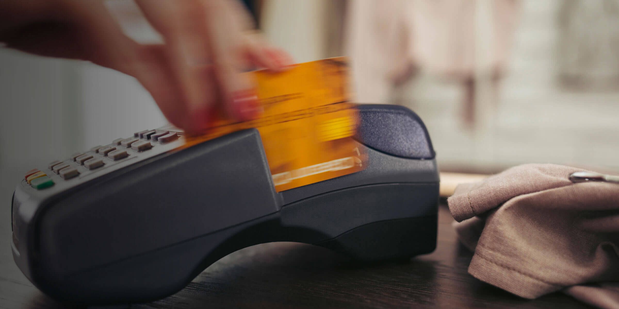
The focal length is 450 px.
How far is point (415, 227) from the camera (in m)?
0.252
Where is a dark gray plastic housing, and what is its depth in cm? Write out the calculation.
Position in the image: (219, 213)
Opposite edges: (15, 244), (436, 179)
Span in the image = sqrt((436 - 15)^2 + (244 - 179)^2) = 426 px
Real span ≈ 18.8 cm
Distance from the camera = focal length * real span / span in the image = 450 * 18.8 / 426 = 19.9 cm
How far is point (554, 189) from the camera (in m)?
0.202
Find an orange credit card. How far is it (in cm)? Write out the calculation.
Position in the image: (303, 123)
Opposite edges: (215, 119), (354, 133)
Span in the image = sqrt((354 - 215)^2 + (133 - 119)^2) = 140 px
Real span ≈ 6.7 cm
Distance from the camera = focal length * real span / span in the image = 450 * 6.7 / 140 = 21.5 cm
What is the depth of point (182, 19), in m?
0.221
